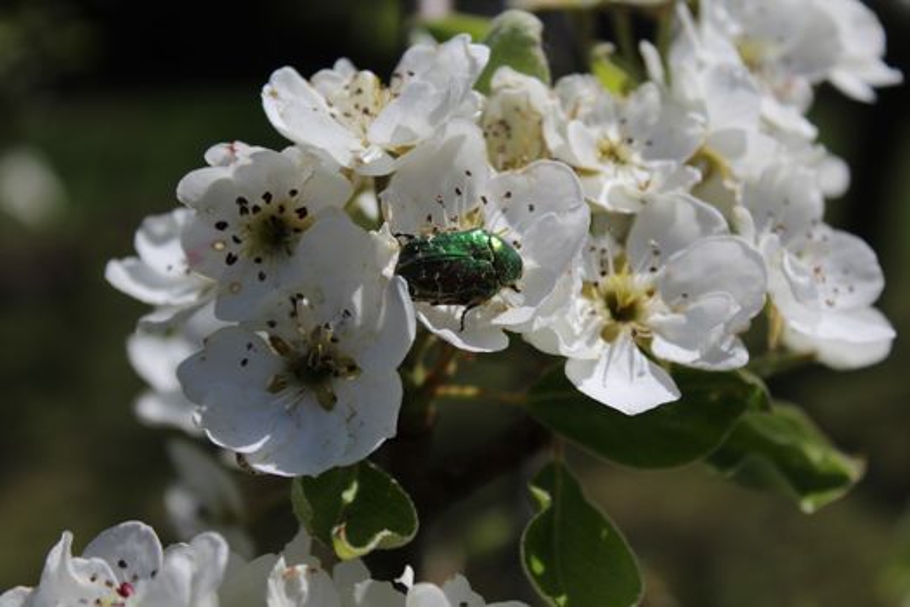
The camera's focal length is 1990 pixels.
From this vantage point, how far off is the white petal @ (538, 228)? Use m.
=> The white petal @ (538, 228) sits about 0.271 m away.
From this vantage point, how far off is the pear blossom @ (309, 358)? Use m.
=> The pear blossom @ (309, 358) sits about 0.274 m away.
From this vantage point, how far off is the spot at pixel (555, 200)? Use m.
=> The spot at pixel (555, 200) sits about 0.273 m away.
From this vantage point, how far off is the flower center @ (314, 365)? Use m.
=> The flower center @ (314, 365) sits about 0.274 m away.
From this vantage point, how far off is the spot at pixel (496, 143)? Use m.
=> The spot at pixel (496, 143) sits about 0.289 m away.
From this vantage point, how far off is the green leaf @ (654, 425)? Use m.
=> The green leaf @ (654, 425) sits about 0.288 m away.
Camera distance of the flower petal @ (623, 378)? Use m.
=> I'd estimate 0.275 m.
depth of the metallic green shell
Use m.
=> Looks like 0.261 m.
